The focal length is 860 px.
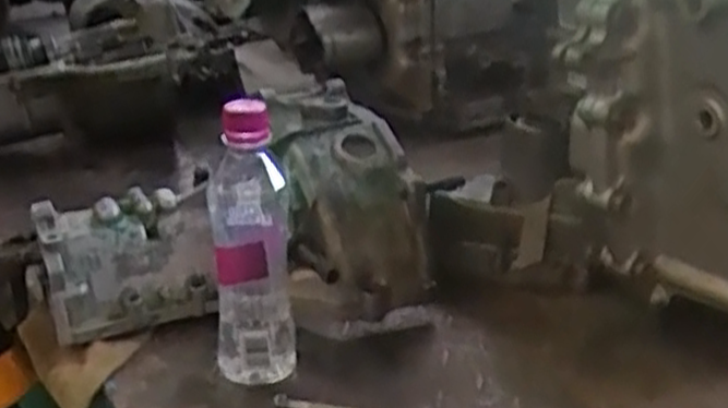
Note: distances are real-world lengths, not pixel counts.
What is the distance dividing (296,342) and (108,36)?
579mm

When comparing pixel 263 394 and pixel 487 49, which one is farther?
pixel 487 49

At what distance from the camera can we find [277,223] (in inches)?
22.28

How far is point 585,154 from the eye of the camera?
2.062 feet

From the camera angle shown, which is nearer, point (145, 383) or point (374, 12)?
point (145, 383)

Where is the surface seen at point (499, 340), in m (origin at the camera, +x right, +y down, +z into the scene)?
(0.107, 0.108, 0.681)

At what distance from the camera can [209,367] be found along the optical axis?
2.060ft

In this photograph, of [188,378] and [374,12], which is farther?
[374,12]

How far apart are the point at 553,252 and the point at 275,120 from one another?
267 millimetres

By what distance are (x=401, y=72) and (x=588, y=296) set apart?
0.448 meters

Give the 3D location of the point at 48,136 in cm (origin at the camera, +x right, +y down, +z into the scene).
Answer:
(-35.7, -7.6, 97.1)

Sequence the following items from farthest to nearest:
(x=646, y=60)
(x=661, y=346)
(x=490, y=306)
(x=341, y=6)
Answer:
(x=341, y=6)
(x=490, y=306)
(x=661, y=346)
(x=646, y=60)

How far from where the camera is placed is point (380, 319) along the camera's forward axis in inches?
26.90

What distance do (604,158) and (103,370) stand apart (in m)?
0.401

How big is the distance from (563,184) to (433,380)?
0.743 feet

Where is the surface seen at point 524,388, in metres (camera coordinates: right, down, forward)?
(0.116, 0.133, 0.620)

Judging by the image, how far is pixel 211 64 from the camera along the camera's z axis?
45.30 inches

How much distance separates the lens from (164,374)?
639 millimetres

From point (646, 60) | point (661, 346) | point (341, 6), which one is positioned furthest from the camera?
point (341, 6)

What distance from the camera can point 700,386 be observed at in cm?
60.7

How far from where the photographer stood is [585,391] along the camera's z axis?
615 millimetres

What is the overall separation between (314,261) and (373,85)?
458 mm

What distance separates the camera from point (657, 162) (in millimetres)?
606
